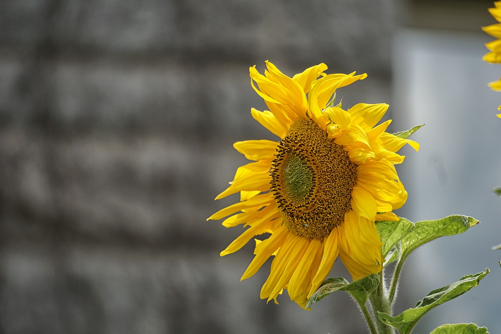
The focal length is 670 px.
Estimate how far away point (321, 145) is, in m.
0.557
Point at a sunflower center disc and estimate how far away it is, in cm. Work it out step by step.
Position in the image: (311, 180)
Edge pixels: (304, 118), (318, 239)
Size in pixels = sqrt((318 - 304)**2 + (239 - 118)**2) = 122 px
Real size ~ 10.2 cm
Depth = focal length * real size / size in pixels = 670 * 10.2 / 122 = 56.0 cm
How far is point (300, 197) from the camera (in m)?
0.564
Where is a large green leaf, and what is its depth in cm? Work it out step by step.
Position in the image: (434, 231)
Edge pixels: (402, 243), (473, 218)
Size in pixels = sqrt((473 - 402)**2 + (243 - 218)**2) = 75 px
Real size ~ 5.7 cm
Depth = focal length * real size / size in pixels = 670 * 5.7 / 75 = 50.9 cm
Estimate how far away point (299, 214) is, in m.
0.555
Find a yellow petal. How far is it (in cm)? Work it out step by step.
Position in the image: (284, 266)
Edge pixels: (267, 300), (300, 237)
Size in pixels = sqrt((300 - 267)**2 + (300 - 237)**2) = 71 px
Real size ~ 6.0 cm
Depth = focal length * real size / size in pixels = 670 * 6.0 / 71 = 56.6 cm
